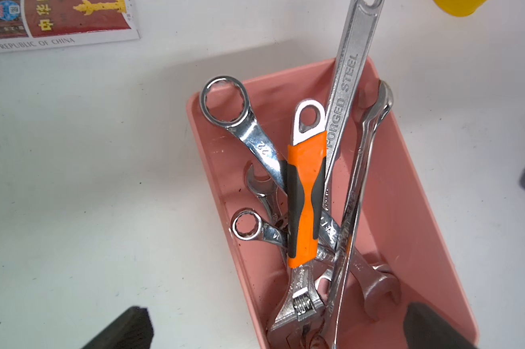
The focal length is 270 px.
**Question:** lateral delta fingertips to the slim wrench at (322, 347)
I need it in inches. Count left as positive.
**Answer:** -1.4

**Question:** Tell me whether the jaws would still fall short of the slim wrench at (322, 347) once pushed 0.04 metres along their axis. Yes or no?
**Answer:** Yes.

